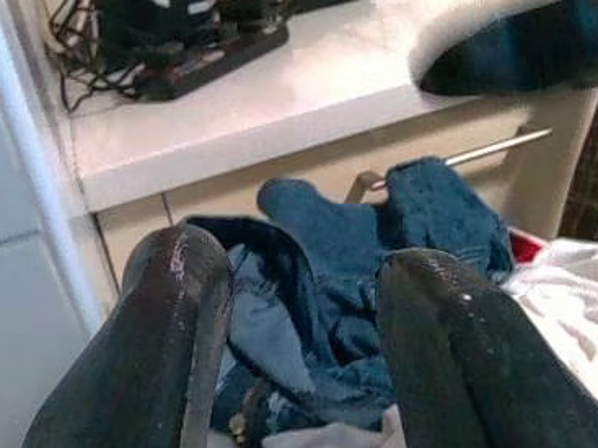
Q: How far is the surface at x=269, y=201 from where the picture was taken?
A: Around 52.4 cm.
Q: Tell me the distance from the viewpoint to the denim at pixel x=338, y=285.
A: Around 46.4 cm.
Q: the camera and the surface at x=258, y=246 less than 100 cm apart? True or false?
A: True.
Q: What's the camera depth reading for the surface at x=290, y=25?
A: Around 88.9 cm.
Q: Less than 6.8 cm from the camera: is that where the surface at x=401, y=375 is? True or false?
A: False.
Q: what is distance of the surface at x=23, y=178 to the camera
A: Around 27.4 cm.
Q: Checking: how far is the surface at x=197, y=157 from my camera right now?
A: Around 54.0 cm.
